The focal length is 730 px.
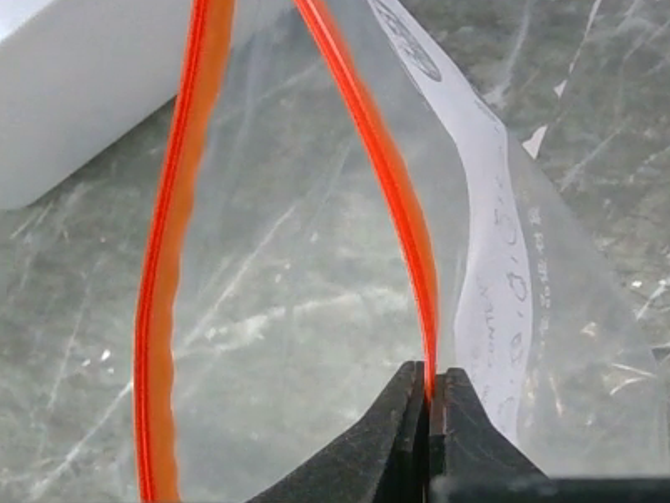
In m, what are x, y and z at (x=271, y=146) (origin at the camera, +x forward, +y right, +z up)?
(0.453, -0.036, 0.063)

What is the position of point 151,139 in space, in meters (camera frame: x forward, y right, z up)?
(0.482, -0.111, 0.069)

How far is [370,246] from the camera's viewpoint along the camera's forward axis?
0.42m

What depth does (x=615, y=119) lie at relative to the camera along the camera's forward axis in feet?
1.27

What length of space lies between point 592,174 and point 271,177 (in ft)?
0.62

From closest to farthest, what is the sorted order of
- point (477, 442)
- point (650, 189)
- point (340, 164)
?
point (477, 442)
point (650, 189)
point (340, 164)

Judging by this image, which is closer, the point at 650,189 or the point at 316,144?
the point at 650,189

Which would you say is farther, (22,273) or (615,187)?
(22,273)

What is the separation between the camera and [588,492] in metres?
0.03

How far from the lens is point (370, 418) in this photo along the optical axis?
113 millimetres

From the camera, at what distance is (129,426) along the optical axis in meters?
0.44

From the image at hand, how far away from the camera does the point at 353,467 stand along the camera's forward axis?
9.2 cm

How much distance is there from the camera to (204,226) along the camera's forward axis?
0.46 metres

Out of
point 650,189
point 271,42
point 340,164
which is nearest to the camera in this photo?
point 650,189

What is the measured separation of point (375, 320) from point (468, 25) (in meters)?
0.18

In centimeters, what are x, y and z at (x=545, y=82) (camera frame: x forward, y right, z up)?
(40.5, 12.0, 9.6)

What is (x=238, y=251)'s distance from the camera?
1.459 ft

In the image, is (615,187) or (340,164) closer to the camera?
(615,187)

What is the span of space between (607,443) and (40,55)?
0.33 m

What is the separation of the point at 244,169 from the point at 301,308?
94mm

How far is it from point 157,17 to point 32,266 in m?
0.19

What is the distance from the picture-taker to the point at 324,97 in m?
0.45

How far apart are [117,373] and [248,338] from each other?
8.4 centimetres
